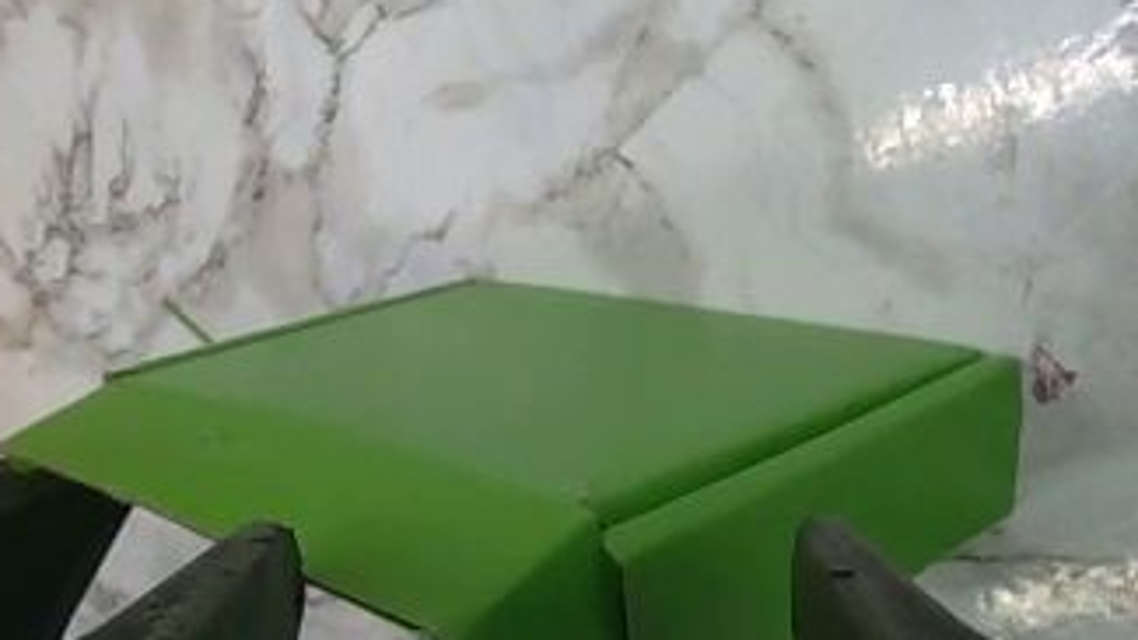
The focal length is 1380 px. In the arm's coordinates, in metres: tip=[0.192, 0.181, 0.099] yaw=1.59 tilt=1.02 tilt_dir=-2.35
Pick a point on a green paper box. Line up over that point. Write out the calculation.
Green paper box: at (554, 477)
Spot straight below the gripper: (541, 559)
Offset right in the picture ≈ -0.009 m
Offset up in the picture ≈ 0.005 m
Picture right, in the arm's axes = (cos(yaw), sin(yaw)) = (cos(1.59), sin(1.59)) = (-0.019, 1.000)
Picture up, in the arm's axes = (-sin(yaw), cos(yaw)) = (-1.000, -0.019)
Move = offset right × picture right + offset up × picture up = -0.009 × (-0.019, 1.000) + 0.005 × (-1.000, -0.019) = (-0.005, -0.009) m
Target = tip + move = (0.192, 0.181) + (-0.005, -0.009) = (0.187, 0.172) m
Distance to move = √((-0.005)² + (-0.009)²) = 0.010 m
Lined up to begin with (within 0.02 m)? 0.010 < 0.02, so yes
